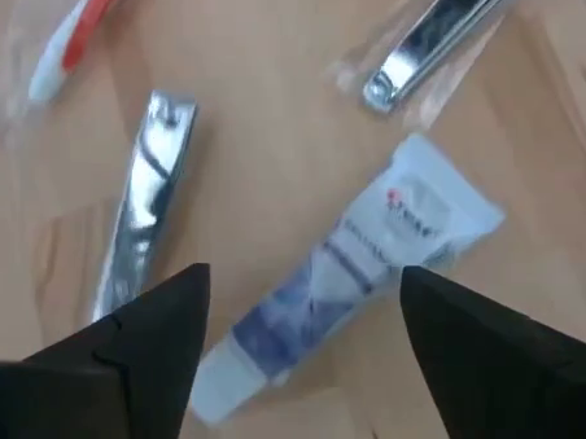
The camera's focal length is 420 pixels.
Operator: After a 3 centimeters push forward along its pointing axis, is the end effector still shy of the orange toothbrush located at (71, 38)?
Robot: Yes.
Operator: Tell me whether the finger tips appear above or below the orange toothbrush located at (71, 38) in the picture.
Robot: Below.
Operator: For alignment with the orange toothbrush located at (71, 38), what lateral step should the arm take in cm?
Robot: Left: 8 centimeters.
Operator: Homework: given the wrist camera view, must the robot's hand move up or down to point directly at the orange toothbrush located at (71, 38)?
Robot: Up.
